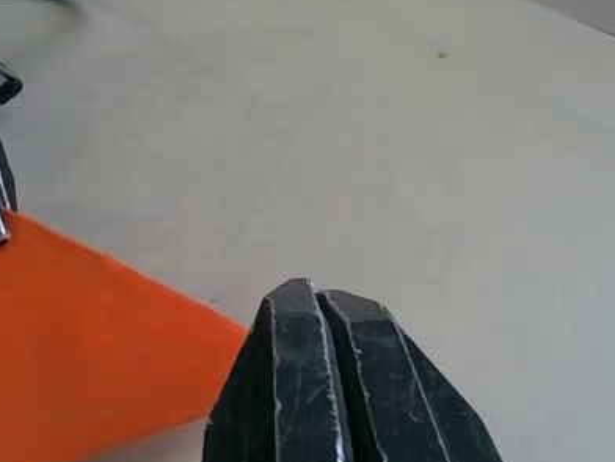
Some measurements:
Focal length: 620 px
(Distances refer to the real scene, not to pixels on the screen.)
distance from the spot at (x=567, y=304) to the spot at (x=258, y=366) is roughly 11 centimetres
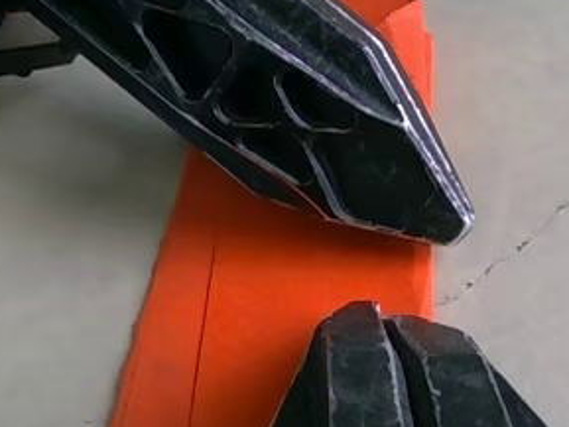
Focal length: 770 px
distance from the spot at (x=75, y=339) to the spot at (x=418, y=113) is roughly 6 centimetres
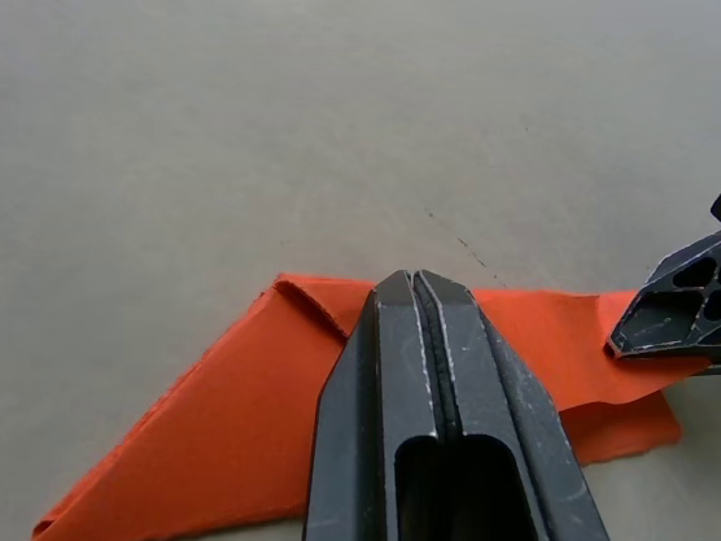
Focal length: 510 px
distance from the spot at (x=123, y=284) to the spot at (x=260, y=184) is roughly 4 centimetres
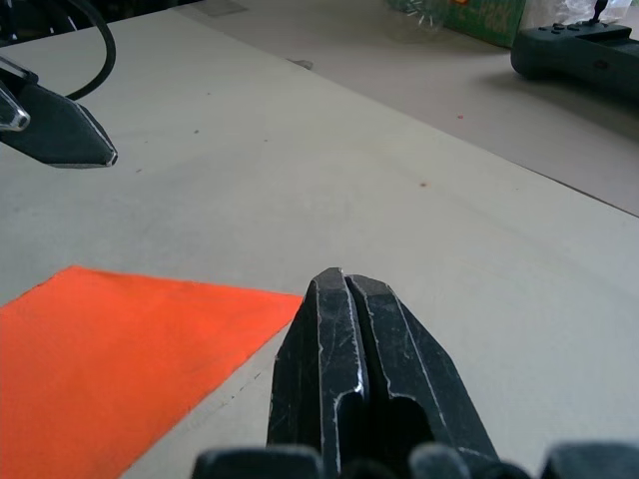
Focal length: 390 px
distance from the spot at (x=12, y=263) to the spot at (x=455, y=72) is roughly 35 centimetres
